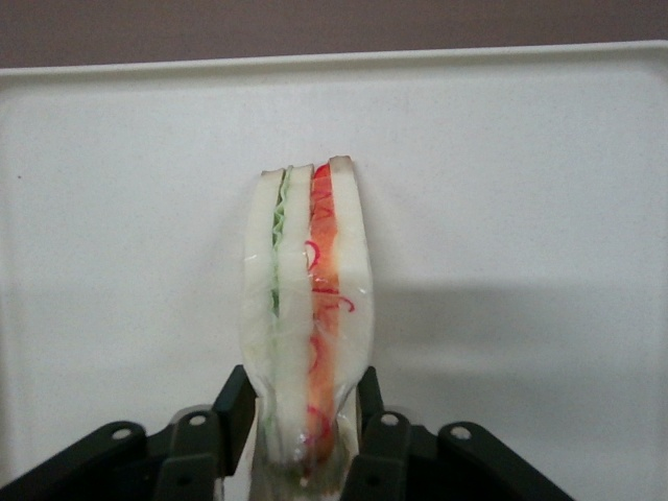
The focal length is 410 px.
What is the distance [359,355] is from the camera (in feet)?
0.450

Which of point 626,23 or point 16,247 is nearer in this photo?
point 626,23

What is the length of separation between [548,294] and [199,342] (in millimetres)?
188

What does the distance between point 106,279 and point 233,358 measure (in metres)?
0.082

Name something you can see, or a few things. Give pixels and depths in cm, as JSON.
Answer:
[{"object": "sandwich", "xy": [308, 313], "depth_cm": 14.0}]

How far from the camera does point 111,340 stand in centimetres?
22.3

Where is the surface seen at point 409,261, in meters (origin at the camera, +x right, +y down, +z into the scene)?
(0.038, 0.003, 0.212)

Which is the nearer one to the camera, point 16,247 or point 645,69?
point 645,69

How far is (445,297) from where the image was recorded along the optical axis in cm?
21.3

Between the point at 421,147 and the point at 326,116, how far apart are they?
2.01 inches

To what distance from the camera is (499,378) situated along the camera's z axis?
0.706ft

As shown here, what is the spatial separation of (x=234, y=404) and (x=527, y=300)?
15.8cm

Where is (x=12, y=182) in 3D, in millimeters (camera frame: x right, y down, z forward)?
(-175, -40, 217)

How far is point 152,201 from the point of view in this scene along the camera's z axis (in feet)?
0.705

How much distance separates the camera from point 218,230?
21.5 centimetres

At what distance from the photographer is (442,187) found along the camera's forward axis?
0.208m

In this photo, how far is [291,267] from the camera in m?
0.146
